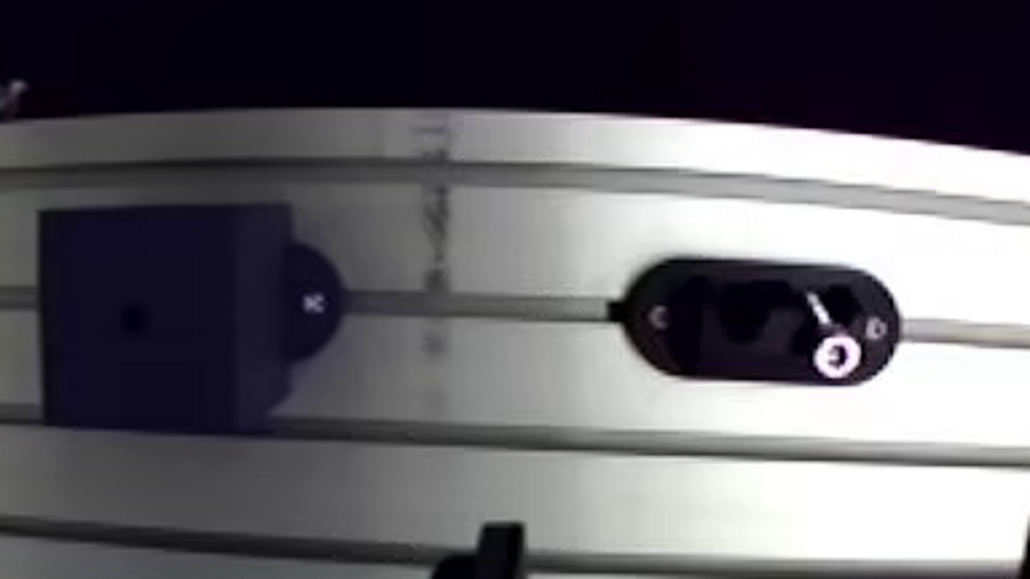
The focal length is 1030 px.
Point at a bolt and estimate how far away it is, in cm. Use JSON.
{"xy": [832, 344], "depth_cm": 34.3}
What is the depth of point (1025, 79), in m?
1.27
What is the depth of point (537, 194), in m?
0.38
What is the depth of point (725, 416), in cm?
39.6
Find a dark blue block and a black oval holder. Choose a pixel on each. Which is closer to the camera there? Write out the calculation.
Dark blue block: pixel (151, 317), depth ≈ 31.3 cm
Black oval holder: pixel (763, 323), depth ≈ 35.4 cm
Compare the depths: 31.3 < 35.4
Closer: dark blue block
